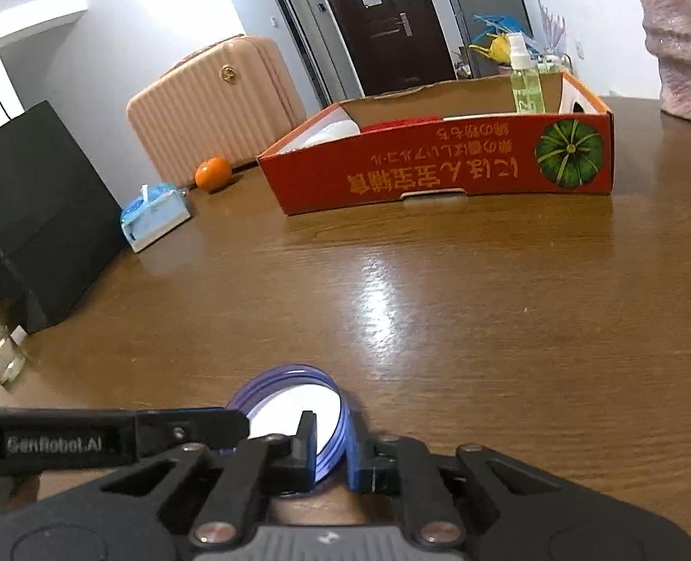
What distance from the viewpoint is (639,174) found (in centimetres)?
27.1

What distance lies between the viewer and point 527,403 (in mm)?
150

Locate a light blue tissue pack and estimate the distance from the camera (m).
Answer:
[155,214], 0.513 m

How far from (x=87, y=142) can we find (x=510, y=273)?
14.228 feet

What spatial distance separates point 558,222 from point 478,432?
178mm

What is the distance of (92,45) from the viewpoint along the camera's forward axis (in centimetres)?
245.7

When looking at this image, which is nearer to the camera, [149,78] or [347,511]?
[347,511]

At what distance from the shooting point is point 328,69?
3699mm

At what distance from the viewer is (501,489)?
0.206ft

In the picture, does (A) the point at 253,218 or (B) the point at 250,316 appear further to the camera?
(A) the point at 253,218

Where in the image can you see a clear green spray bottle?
(527,88)

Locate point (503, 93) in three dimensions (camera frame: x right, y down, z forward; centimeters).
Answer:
(20.3, -24.8, 42.2)

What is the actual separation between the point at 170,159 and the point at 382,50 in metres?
4.356

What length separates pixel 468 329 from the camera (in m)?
0.198

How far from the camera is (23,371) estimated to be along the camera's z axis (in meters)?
0.373

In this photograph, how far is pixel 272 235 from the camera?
378mm

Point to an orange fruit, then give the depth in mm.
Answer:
[212, 173], 593 mm

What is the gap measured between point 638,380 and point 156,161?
2.618ft

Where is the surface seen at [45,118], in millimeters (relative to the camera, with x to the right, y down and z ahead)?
(-501, -300, 460)

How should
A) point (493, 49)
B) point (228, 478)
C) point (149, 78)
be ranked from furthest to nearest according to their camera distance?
point (149, 78)
point (493, 49)
point (228, 478)
